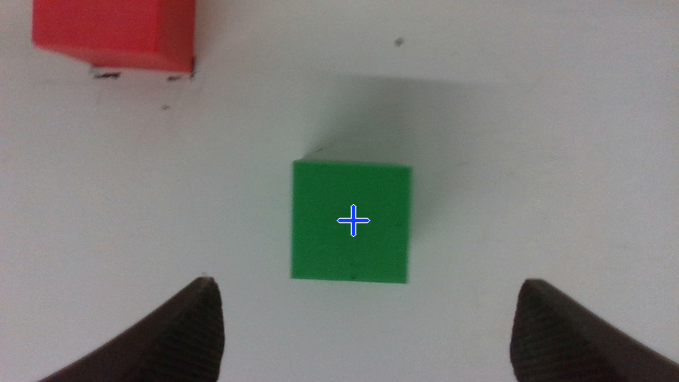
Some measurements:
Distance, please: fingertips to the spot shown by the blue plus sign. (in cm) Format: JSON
{"estimate_cm": 7.5}

